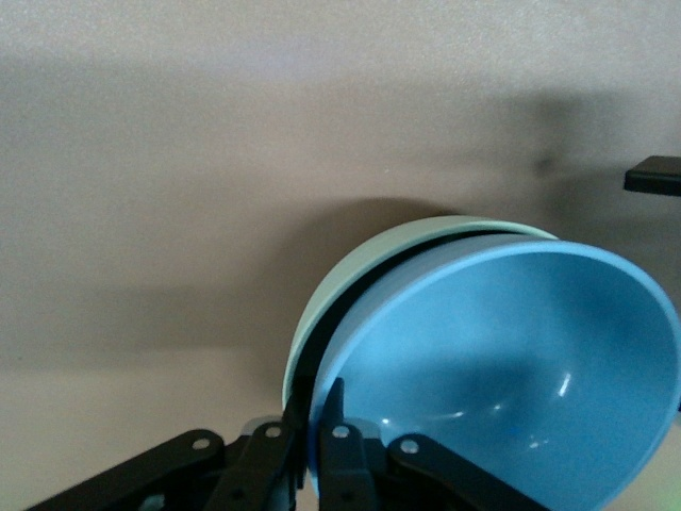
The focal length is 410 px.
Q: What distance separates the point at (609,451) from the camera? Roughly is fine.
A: Approximately 16 centimeters.
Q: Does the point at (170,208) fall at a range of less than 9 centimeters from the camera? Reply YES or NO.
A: NO.
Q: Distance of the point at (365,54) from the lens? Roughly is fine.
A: Approximately 16 centimeters.
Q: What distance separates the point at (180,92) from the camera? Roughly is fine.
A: Approximately 16 centimeters.
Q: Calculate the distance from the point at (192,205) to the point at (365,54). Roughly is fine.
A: Approximately 9 centimeters.
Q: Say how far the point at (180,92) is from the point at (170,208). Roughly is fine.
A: Approximately 5 centimeters.
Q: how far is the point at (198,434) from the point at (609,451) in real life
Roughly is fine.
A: Approximately 15 centimeters.
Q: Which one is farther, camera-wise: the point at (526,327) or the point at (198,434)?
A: The point at (526,327).
